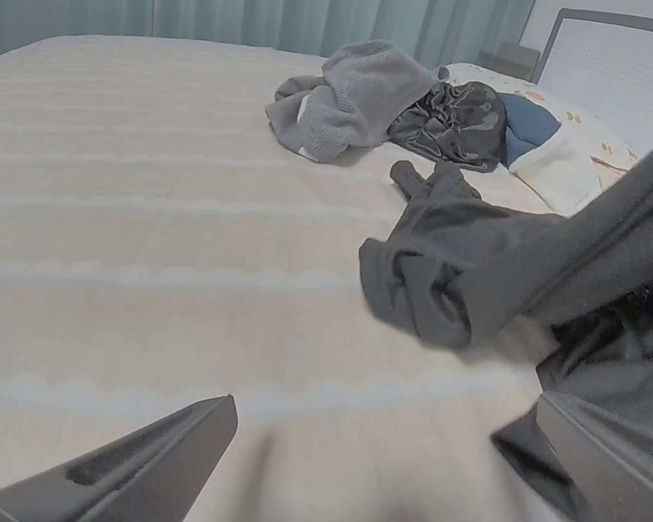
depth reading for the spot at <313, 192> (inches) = 11.3
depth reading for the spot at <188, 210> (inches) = 9.4
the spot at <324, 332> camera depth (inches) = 6.9
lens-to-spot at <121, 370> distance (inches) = 5.6
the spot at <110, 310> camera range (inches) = 6.5
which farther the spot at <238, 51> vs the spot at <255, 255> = spot at <238, 51>
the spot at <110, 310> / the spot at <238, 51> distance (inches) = 39.0
